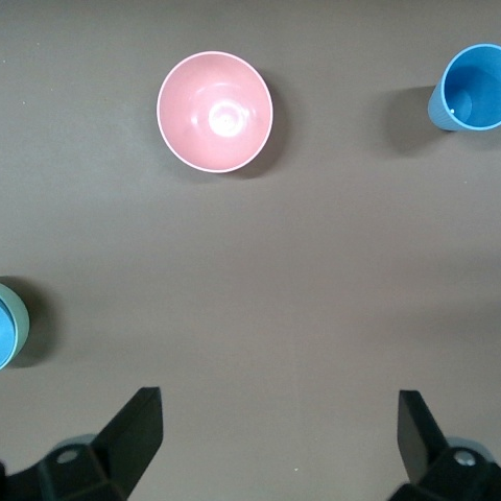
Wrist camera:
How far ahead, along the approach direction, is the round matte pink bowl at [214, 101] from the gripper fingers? 365 millimeters
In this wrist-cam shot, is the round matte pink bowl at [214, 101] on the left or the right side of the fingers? left
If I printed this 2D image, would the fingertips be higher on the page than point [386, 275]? no
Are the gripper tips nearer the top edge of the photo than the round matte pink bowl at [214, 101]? no
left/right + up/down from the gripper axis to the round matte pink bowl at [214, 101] 105 millimeters left and 207 millimeters up
